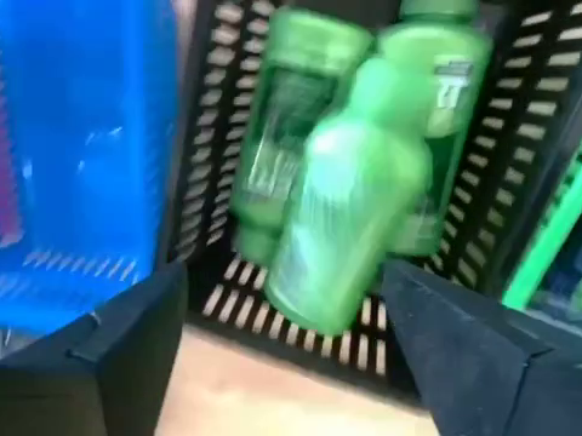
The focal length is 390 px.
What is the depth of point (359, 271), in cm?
13.6
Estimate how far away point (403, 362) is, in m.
0.144
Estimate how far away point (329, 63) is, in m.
0.126
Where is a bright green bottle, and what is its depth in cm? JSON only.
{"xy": [363, 182], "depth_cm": 12.2}
